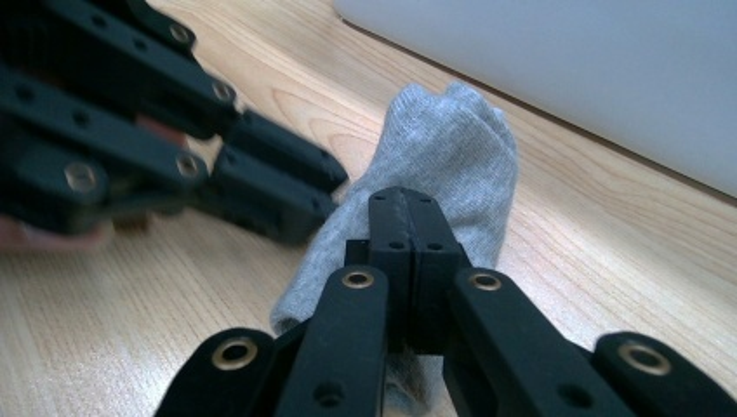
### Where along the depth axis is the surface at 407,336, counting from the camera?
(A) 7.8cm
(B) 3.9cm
(A) 7.8cm

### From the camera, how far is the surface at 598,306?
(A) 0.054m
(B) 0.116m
(B) 0.116m

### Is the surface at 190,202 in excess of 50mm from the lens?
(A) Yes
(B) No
(A) Yes

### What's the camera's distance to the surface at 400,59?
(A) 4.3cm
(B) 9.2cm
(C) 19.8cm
(C) 19.8cm

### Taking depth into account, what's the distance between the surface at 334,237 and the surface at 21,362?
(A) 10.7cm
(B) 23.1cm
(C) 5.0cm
(A) 10.7cm

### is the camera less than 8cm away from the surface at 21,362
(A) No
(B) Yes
(A) No

